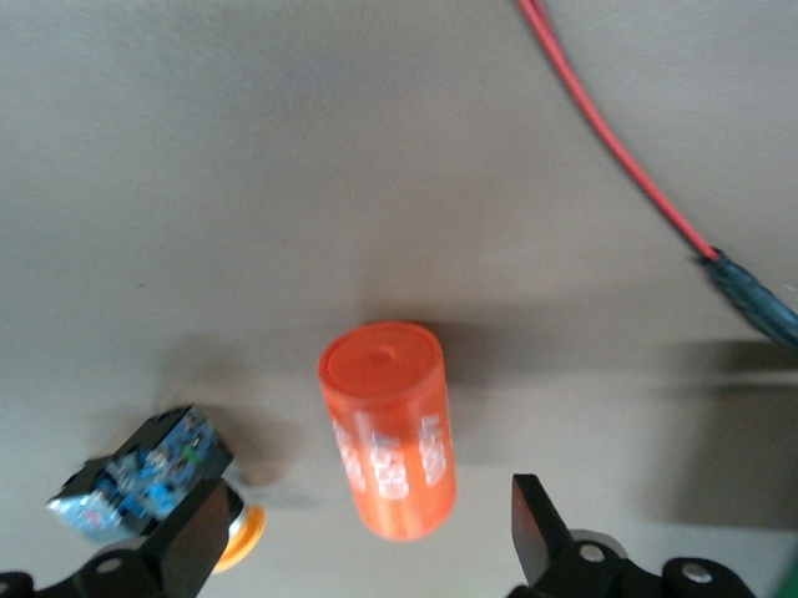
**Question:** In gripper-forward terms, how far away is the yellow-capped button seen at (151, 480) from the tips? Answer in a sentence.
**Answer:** The approach-axis offset between the TCP and the yellow-capped button seen at (151, 480) is 0.051 m.

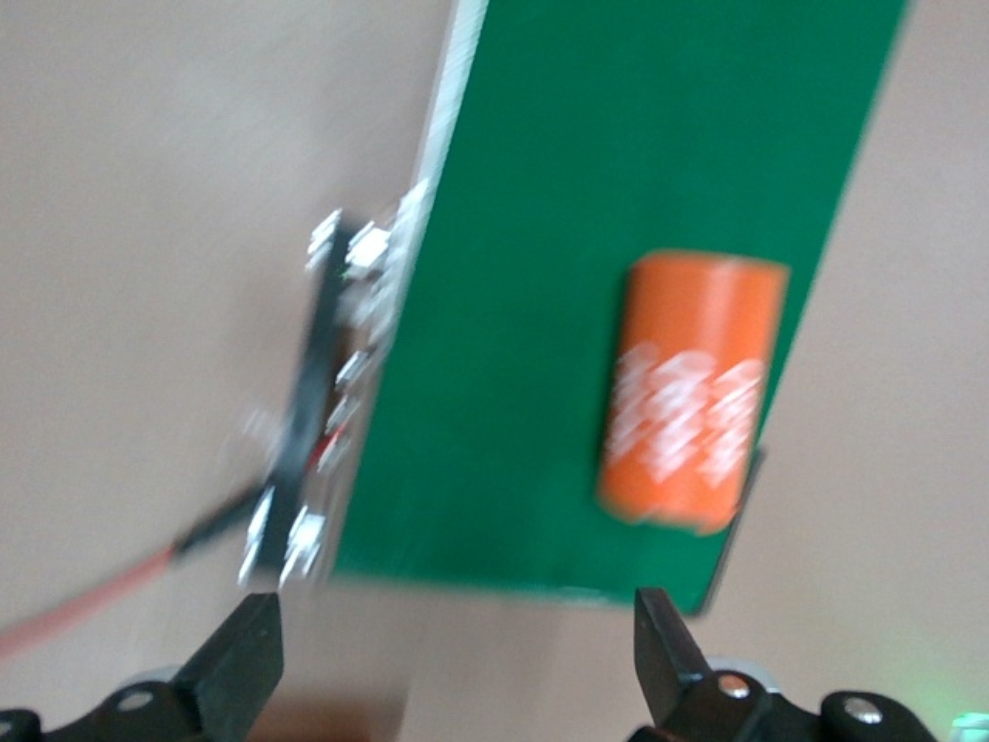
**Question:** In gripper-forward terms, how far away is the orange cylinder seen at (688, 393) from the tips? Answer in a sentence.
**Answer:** The approach-axis offset between the TCP and the orange cylinder seen at (688, 393) is 0.035 m.

